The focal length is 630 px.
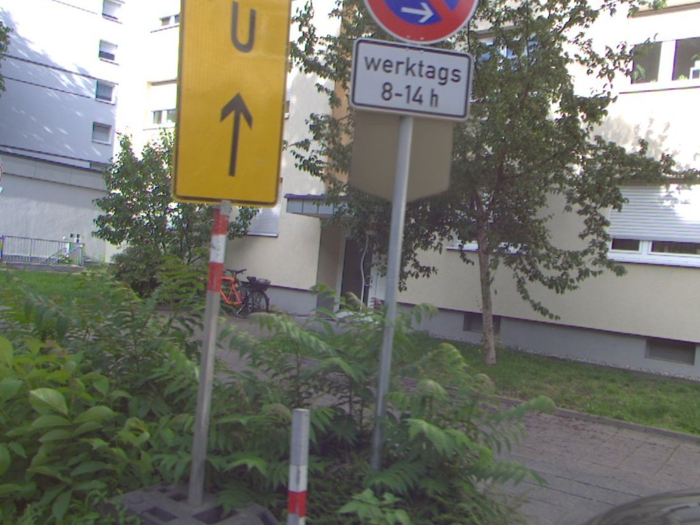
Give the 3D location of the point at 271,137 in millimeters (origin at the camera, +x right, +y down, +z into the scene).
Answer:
(-325, -502, 2709)

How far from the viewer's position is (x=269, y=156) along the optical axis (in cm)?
272

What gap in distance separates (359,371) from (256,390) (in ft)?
6.45

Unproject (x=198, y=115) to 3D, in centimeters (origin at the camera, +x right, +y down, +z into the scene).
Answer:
(-56, -52, 242)

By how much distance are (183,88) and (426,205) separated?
4.83 ft

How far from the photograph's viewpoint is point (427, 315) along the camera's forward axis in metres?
12.8

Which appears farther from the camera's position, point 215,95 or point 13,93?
point 13,93

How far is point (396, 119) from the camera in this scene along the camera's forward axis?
313 cm

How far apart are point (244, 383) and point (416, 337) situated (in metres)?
5.15

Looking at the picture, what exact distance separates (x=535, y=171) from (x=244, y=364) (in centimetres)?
449

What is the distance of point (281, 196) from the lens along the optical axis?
119 inches

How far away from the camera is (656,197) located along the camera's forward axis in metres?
10.3

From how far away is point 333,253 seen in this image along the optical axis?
15.0m

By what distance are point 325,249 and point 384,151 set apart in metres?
11.7

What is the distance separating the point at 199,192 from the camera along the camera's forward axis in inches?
97.4

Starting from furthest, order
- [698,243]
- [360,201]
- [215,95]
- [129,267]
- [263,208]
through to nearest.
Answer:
[129,267] > [698,243] > [360,201] > [263,208] > [215,95]

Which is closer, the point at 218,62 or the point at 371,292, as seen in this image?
the point at 218,62

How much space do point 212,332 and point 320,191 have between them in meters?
4.68

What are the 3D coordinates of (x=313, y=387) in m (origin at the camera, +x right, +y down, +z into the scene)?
(-0.42, 1.40, 7.32)

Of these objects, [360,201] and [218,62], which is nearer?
[218,62]

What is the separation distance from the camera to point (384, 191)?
336 centimetres

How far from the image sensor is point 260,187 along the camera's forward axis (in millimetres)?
2705

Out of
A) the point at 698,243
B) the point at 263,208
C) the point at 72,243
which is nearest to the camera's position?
the point at 263,208
